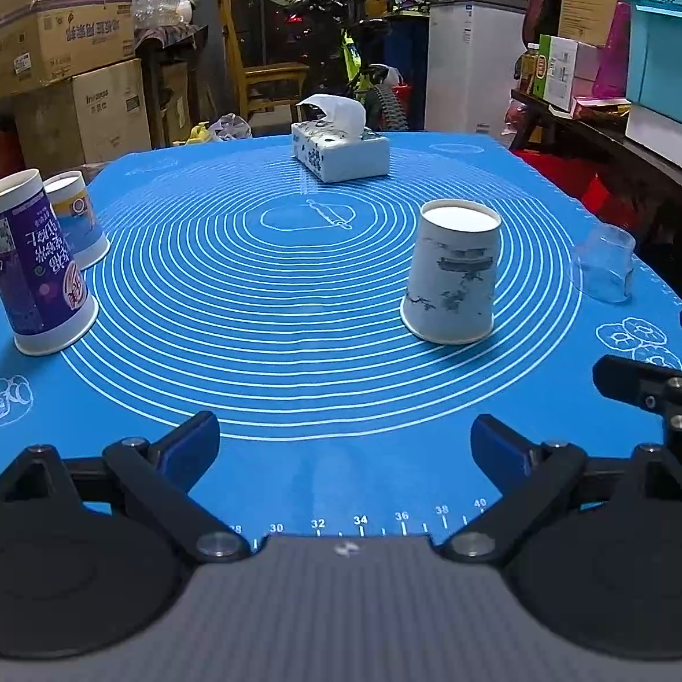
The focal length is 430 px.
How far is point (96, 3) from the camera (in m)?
0.822
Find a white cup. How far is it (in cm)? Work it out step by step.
Pixel: (448, 299)
Edge pixels: (443, 344), (457, 199)
Span in pixels = √((457 - 443)² + (344 - 199)²) = 146 px
True span ≈ 9.8 cm
Depth = focal length · true span / span in pixels = 430 · 9.8 / 146 = 28.9 cm
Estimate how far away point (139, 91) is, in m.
1.178
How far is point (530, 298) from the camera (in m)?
0.329
